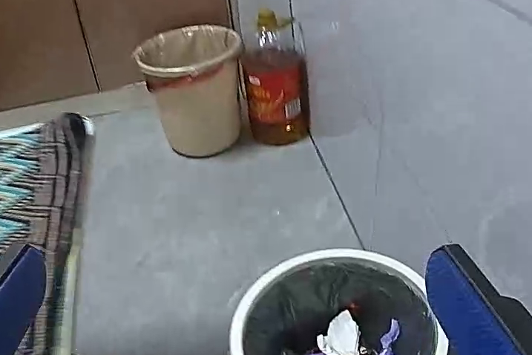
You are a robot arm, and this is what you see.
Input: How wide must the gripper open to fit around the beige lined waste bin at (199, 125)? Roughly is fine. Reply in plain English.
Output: 22 centimetres or so.
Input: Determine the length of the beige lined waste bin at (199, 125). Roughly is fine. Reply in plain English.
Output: I make the beige lined waste bin at (199, 125) about 36 centimetres.
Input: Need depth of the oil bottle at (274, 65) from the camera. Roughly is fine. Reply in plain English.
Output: 113 centimetres.
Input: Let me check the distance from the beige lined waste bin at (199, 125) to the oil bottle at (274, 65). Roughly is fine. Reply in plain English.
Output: roughly 24 centimetres
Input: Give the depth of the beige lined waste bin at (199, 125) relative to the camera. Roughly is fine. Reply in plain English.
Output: 116 centimetres.
